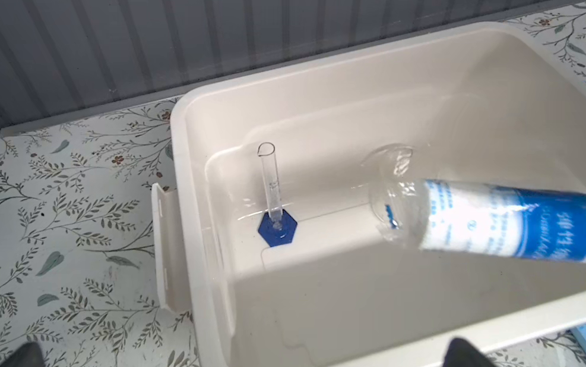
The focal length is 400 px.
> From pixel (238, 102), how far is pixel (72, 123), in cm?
33.9 centimeters
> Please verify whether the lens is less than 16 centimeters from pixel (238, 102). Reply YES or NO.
NO
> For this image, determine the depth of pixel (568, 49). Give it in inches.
24.9 inches
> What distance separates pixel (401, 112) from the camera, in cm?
42.8 centimeters
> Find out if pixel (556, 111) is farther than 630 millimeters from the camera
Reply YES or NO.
NO
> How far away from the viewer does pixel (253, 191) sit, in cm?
43.9 centimeters
